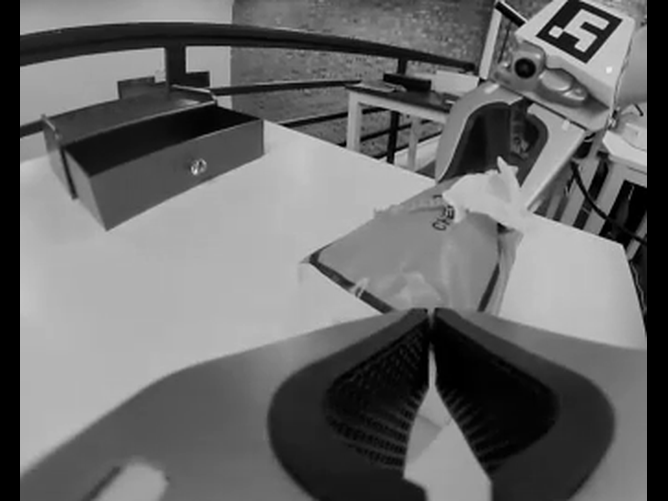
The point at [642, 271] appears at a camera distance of 1081 mm.
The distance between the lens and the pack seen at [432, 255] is 118 mm.
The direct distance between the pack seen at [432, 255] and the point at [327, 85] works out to 1396 mm.
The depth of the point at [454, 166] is 186 mm.
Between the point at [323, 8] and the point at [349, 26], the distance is 657 mm.
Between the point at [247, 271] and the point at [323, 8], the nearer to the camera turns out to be the point at [247, 271].
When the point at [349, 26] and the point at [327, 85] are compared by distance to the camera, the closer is the point at [327, 85].
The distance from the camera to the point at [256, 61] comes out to 4702 mm.
